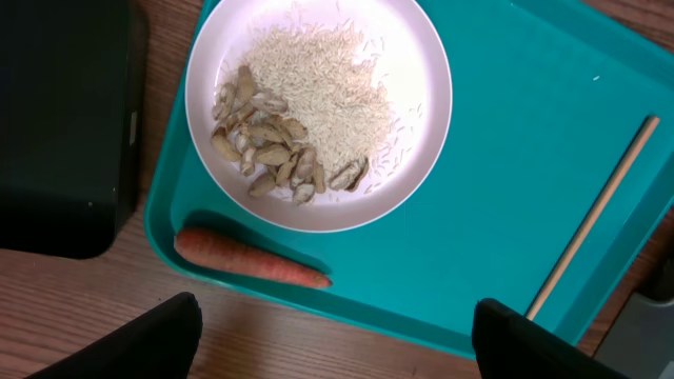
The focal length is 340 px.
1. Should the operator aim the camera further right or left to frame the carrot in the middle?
Left.
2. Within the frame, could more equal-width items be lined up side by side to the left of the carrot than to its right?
No.
